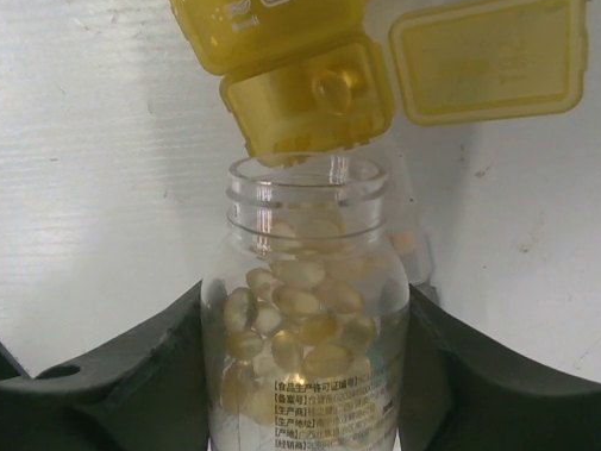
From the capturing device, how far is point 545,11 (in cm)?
9.3

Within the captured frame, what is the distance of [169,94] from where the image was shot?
140mm

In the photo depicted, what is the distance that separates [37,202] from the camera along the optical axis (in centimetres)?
16.7

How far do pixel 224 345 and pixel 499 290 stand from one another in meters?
0.13

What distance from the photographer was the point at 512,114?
109 mm

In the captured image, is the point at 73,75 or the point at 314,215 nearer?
the point at 314,215

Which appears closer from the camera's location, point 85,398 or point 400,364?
point 85,398

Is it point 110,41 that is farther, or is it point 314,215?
point 110,41

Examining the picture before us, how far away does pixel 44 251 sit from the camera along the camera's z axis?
0.598 ft

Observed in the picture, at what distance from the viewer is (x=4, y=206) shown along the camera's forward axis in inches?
6.63

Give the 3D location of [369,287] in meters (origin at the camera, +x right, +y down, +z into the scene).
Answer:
(0.015, 0.013, 0.100)

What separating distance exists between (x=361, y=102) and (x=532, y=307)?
0.13 meters

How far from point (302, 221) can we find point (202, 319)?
0.117ft

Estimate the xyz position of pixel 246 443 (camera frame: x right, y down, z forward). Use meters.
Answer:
(-0.012, 0.048, 0.102)

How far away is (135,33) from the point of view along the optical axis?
12.9 cm

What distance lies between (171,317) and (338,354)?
3.8cm

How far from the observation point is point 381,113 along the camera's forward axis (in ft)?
0.39

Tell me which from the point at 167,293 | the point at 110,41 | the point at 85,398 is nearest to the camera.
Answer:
the point at 85,398

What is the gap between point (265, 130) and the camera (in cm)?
12.3

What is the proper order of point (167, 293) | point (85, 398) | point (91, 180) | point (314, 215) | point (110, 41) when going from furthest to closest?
1. point (167, 293)
2. point (91, 180)
3. point (110, 41)
4. point (314, 215)
5. point (85, 398)

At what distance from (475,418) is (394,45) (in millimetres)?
82

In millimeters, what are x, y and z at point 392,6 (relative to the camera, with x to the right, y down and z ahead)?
(24, -58, 122)
